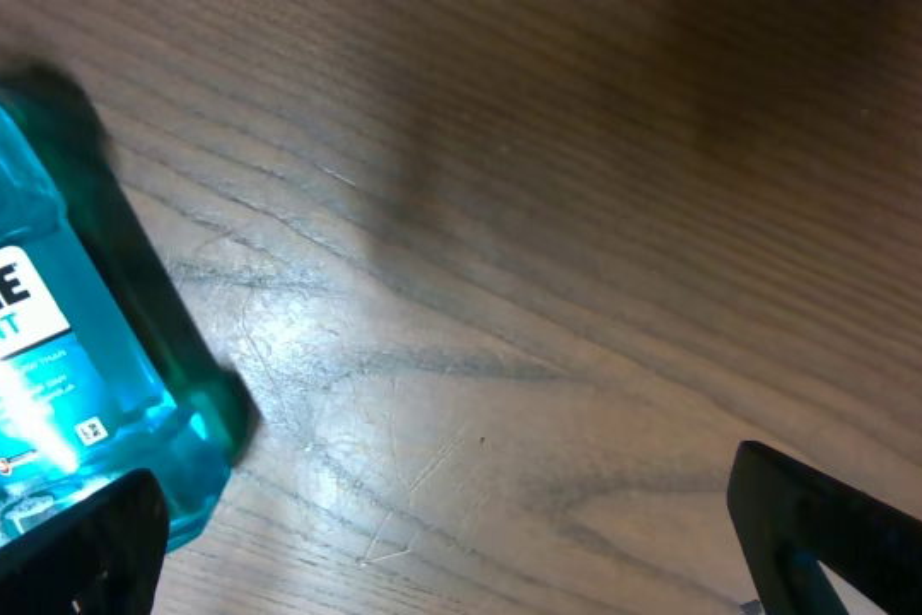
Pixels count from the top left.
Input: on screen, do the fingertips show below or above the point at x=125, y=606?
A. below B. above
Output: B
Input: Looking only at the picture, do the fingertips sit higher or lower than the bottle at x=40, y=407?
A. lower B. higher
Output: A
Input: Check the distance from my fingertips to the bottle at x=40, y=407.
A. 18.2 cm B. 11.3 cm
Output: B
